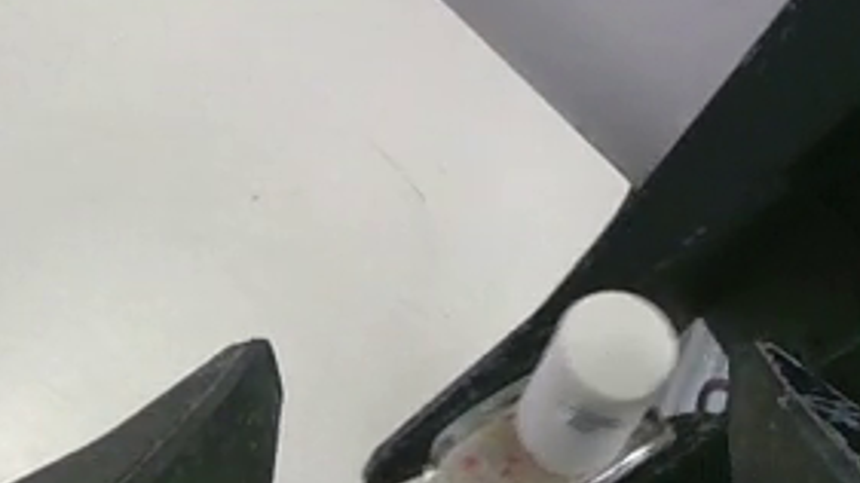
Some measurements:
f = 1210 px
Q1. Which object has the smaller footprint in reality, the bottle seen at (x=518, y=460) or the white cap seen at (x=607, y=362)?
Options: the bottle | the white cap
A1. the white cap

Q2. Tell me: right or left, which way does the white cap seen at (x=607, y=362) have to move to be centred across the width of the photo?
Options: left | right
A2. left

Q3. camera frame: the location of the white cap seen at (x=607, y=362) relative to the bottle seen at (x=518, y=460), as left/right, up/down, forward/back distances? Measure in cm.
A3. right by 1.2 centimeters, up by 1.7 centimeters, back by 2.2 centimeters

